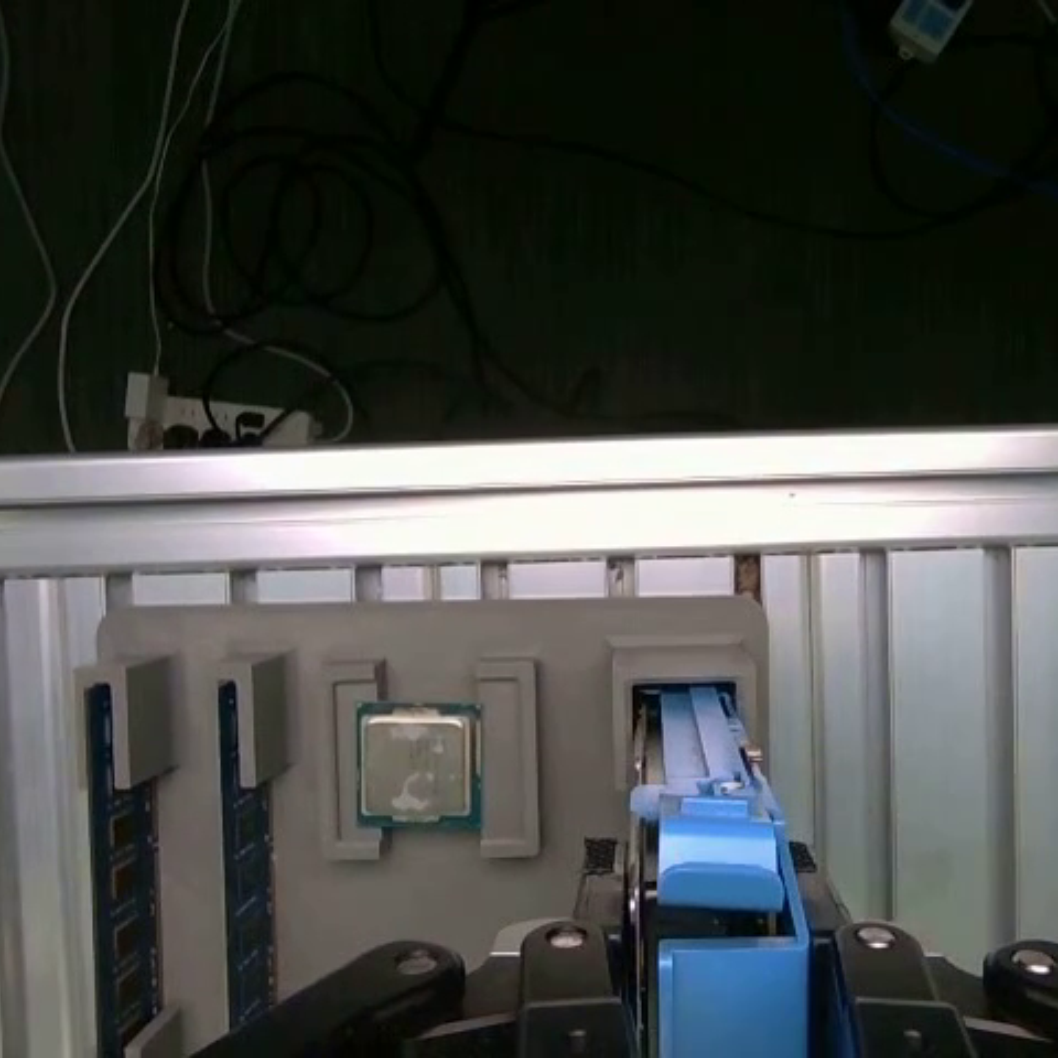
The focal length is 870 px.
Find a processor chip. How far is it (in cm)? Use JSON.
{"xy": [419, 776], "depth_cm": 25.6}
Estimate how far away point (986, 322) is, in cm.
111.2
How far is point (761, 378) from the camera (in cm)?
110.7
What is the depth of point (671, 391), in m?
1.105
